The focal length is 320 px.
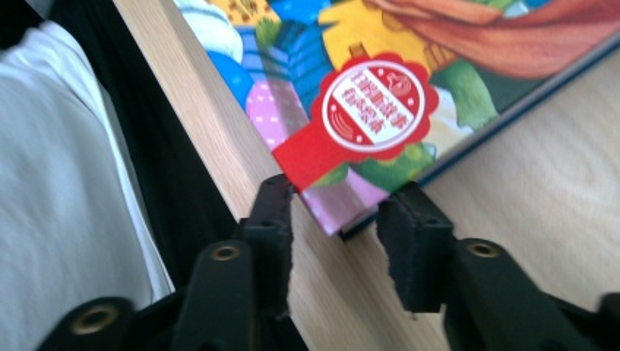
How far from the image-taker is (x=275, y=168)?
5.37 inches

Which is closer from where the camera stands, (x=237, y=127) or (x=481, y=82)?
(x=481, y=82)

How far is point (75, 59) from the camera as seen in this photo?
0.25 m

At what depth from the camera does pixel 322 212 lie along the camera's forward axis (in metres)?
0.08

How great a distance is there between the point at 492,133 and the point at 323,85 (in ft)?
0.24

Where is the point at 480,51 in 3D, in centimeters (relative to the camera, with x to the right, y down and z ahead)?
(4.5, -3.2, 8.3)

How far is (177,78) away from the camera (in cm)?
15.7

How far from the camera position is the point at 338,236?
0.12 m

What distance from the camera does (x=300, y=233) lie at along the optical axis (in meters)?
0.13

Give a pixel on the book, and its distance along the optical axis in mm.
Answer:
(380, 73), 87 mm

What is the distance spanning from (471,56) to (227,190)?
0.340 ft

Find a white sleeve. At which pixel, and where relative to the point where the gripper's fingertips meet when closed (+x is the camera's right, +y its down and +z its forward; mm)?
[59,183], offset (-149, -2, 64)

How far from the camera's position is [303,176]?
86 mm

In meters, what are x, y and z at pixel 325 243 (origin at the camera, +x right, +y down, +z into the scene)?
(0.006, 0.027, 0.126)

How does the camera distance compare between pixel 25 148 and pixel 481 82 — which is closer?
pixel 481 82

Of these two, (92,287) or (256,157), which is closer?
(256,157)

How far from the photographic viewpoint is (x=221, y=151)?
143mm

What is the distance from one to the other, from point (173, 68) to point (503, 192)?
6.20 inches
